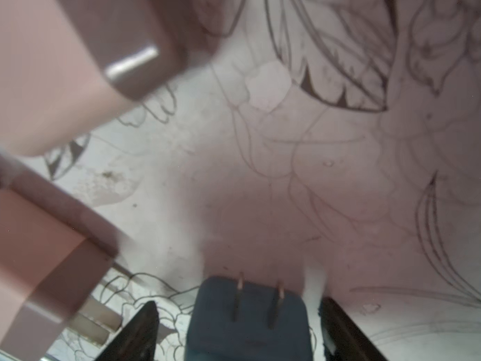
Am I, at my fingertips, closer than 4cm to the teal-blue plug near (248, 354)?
Yes.
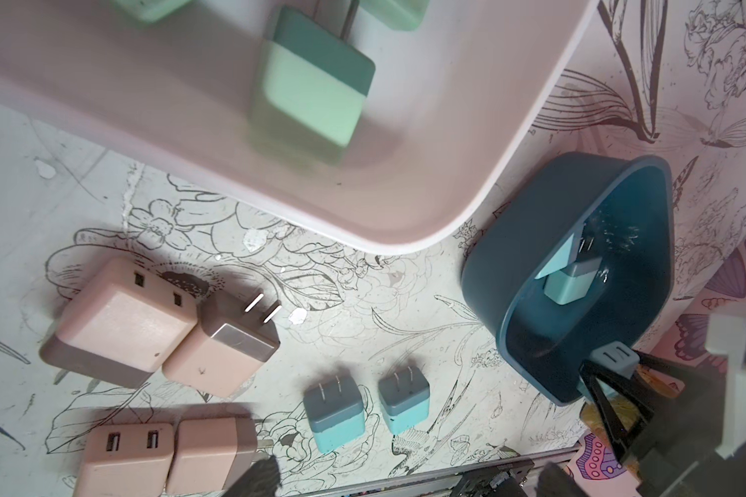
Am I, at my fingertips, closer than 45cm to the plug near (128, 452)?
Yes.
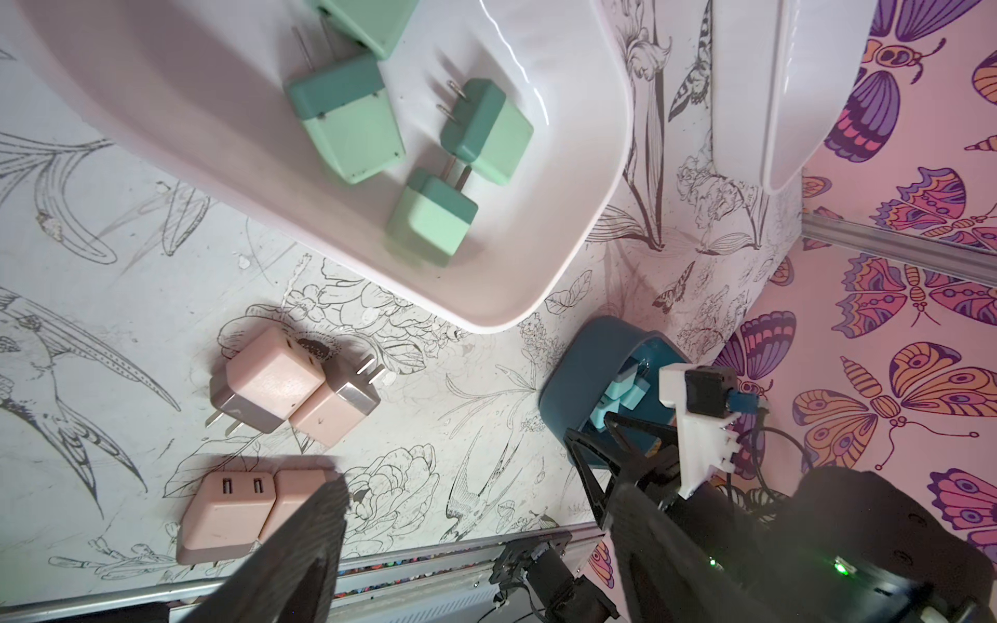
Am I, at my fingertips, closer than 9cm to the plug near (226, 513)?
No.
